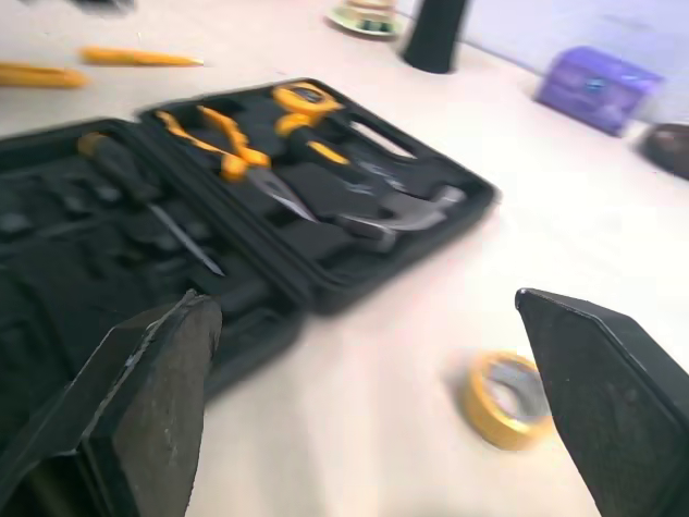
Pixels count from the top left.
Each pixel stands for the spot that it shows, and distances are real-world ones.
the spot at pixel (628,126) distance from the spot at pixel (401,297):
461 millimeters
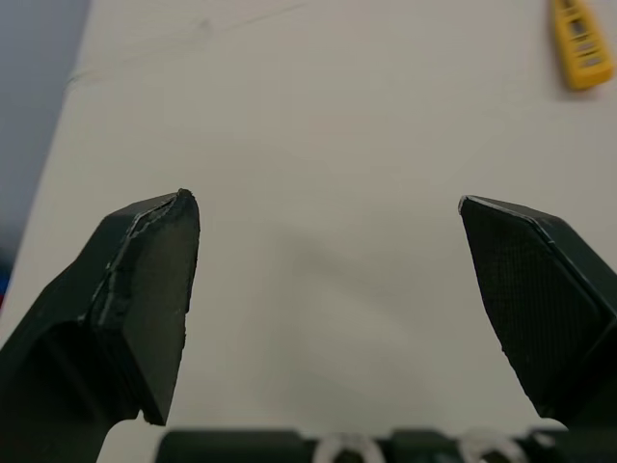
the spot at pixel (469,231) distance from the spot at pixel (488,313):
21 millimeters
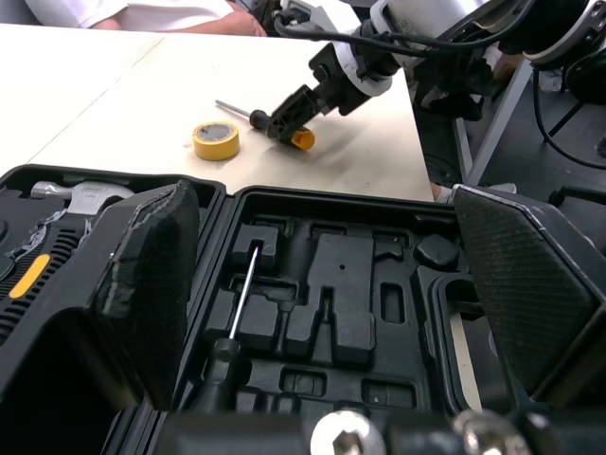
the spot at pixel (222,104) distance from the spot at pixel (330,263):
288 millimeters
